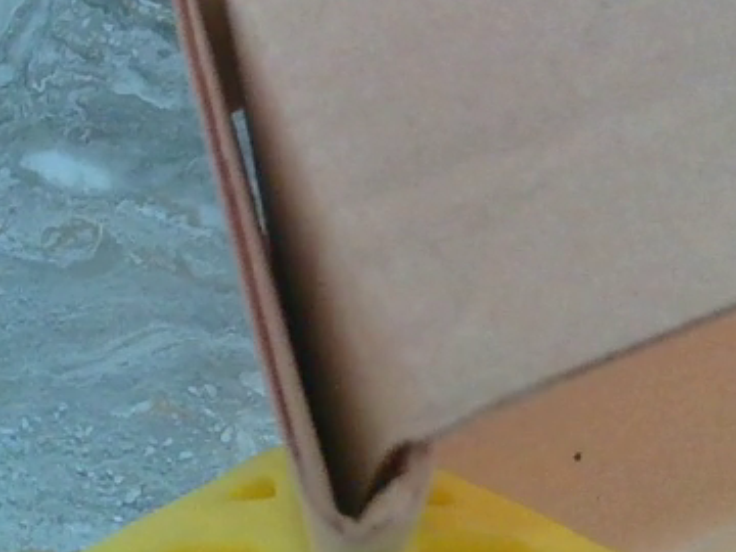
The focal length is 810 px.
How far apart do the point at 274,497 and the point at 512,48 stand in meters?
0.048

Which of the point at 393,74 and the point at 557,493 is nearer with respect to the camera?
the point at 393,74

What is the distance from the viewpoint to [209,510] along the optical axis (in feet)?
0.257

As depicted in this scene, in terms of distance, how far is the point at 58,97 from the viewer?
0.950ft

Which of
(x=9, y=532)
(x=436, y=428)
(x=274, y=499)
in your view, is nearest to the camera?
(x=436, y=428)

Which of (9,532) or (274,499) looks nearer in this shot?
(274,499)

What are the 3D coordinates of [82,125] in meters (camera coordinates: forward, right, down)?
(0.291, -0.107, -0.056)

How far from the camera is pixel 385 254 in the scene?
52 millimetres

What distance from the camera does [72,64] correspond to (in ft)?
0.956

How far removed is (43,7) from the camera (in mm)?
291

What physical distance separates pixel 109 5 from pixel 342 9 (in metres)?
0.266

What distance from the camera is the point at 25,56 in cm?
28.9

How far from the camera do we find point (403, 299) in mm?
51

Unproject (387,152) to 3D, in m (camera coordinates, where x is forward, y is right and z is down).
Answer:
(0.056, 0.001, -0.009)

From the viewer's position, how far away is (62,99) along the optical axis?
29.0cm

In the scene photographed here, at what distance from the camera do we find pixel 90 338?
287 mm

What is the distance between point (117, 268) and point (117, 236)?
0.012 metres

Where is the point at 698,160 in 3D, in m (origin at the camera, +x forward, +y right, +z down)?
(0.056, 0.023, -0.008)

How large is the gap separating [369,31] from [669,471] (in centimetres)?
10.5

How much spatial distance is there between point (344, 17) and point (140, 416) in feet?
0.822

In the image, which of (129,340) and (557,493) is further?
(129,340)

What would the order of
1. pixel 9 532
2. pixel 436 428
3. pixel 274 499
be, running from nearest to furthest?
pixel 436 428, pixel 274 499, pixel 9 532

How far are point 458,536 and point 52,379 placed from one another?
0.242 metres
